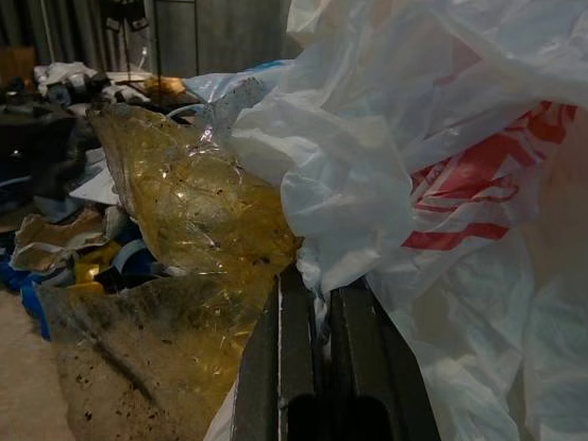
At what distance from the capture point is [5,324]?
1.004 feet

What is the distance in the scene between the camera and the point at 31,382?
26.3 cm

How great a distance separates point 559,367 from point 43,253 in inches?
13.76

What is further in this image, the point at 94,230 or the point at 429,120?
the point at 94,230

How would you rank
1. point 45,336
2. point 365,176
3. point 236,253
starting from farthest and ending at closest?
1. point 45,336
2. point 236,253
3. point 365,176

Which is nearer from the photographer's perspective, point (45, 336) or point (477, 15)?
point (477, 15)

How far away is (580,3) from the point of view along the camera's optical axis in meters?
0.089

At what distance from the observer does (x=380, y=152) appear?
0.284 feet

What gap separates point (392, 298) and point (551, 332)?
0.053 meters

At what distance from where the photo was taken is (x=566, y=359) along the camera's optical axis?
4.69 inches

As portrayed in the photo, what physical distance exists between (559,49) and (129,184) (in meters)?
0.112

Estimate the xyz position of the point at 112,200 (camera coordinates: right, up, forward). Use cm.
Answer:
(-15.7, 1.7, 36.7)

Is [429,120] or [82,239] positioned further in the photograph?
[82,239]

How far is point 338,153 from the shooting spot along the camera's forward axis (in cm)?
9.0

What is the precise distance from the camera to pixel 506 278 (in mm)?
117

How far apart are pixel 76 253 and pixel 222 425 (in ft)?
0.972

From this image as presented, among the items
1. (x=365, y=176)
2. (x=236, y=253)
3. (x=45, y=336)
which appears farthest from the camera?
(x=45, y=336)

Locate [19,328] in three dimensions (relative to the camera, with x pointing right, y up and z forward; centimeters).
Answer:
(-19.6, -7.8, 30.3)

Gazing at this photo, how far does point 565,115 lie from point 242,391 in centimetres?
8.9

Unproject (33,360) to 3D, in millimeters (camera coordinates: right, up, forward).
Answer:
(-170, -92, 278)

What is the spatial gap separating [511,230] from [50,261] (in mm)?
334

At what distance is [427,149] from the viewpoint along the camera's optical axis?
0.325ft

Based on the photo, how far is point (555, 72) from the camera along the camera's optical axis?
88 millimetres
